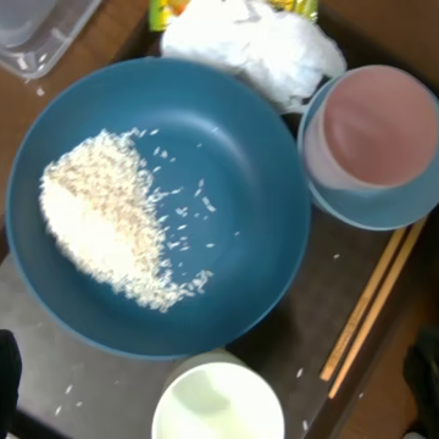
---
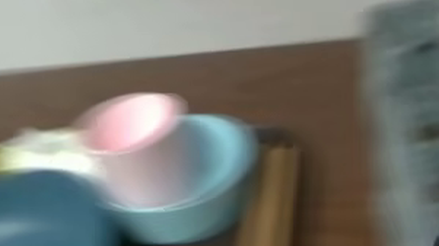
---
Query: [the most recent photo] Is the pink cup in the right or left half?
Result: Left.
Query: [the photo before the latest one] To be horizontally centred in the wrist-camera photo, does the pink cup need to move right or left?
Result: Left.
